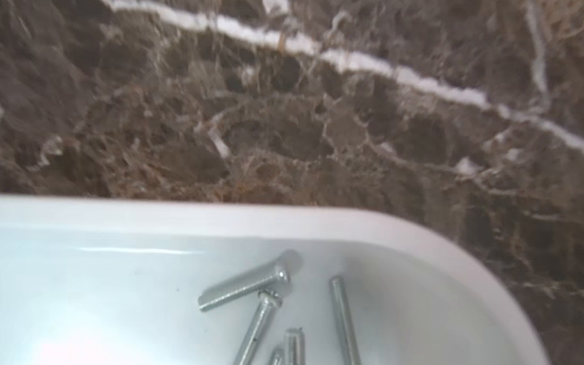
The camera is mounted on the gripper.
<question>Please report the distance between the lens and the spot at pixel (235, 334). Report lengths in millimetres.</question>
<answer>It's roughly 129 mm from the lens.</answer>
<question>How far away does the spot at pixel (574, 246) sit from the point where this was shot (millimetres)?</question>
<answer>The depth is 145 mm.</answer>
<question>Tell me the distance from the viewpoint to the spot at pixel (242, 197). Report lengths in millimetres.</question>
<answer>Approximately 134 mm.</answer>
